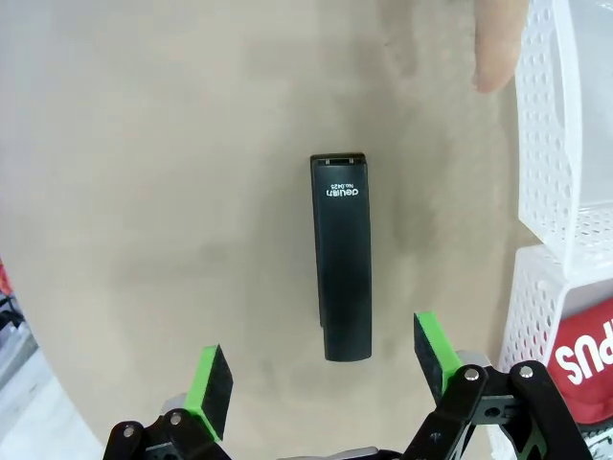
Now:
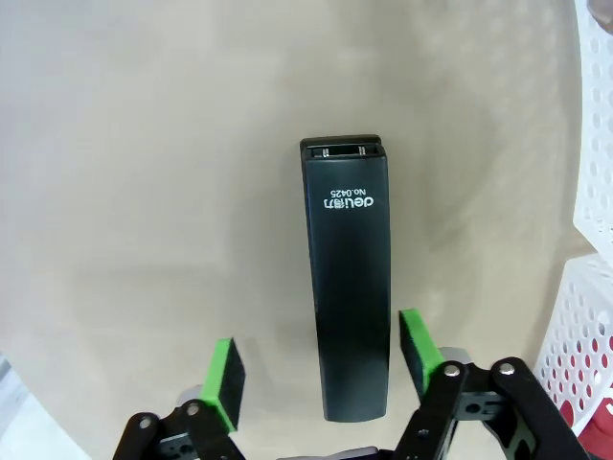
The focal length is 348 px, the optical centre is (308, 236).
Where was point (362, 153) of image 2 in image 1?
[351, 162]
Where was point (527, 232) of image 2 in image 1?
[479, 224]
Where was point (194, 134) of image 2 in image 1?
[233, 148]
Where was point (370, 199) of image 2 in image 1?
[356, 190]
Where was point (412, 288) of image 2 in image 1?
[390, 268]
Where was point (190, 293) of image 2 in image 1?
[219, 271]
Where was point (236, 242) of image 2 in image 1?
[259, 229]
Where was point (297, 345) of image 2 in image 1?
[301, 316]
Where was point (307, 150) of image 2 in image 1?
[315, 162]
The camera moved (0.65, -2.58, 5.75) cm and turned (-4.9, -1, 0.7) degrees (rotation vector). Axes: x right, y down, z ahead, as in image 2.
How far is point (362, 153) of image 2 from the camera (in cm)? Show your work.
In image 1: (351, 162)
Lens distortion: small
Without the rotation = (351, 162) rotated by (4.9, 1, -0.7) degrees = (357, 129)
Parallax in y = 129 − 153 = -24 px
Pixels from centre = 129 − 236 = -107 px
Depth = (focal length × move down − pixels from centre × move ahead) / parallax = (348 × (-2.58) − (-107) × 5.75) / (-24) = (-897.84 − (-615.25)) / (-24) = -282.59 / (-24) = 11.8 cm
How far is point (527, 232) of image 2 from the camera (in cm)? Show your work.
In image 1: (479, 224)
Lens distortion: too large to triangulate
Estimated depth ≈ 15.6 cm
